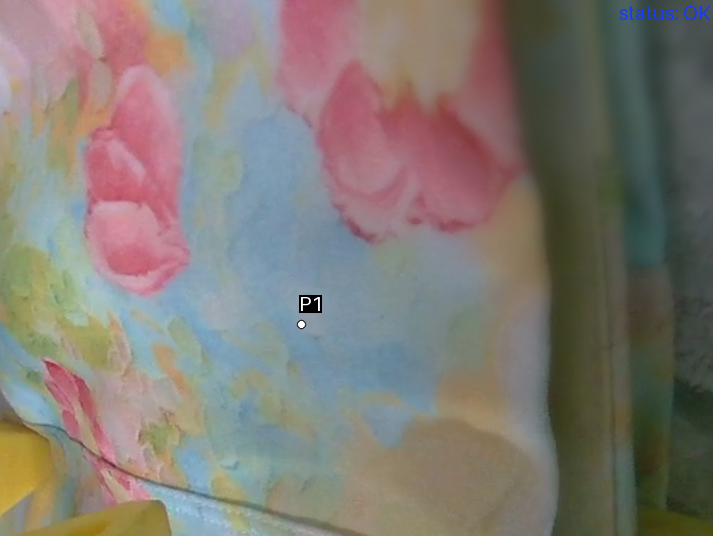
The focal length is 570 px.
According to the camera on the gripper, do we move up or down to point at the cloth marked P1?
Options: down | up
up
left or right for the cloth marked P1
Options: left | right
left
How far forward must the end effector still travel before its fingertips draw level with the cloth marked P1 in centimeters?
1.2 cm
